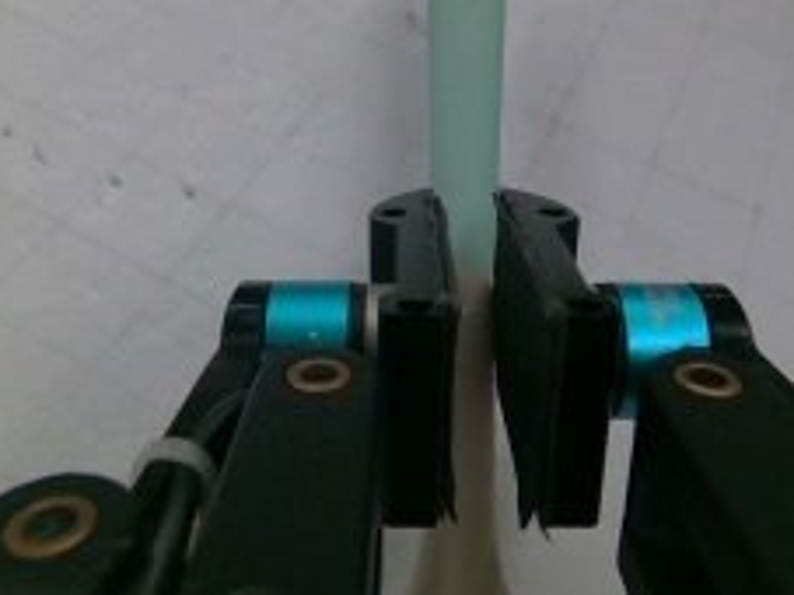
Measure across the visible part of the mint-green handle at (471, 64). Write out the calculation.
Real span: about 1.1 cm
Edge pixels: (431, 64), (501, 64)
Apparent span = 501 - 431 = 70 px
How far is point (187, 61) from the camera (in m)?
0.170
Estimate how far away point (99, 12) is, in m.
0.176
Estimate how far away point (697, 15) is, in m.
0.206
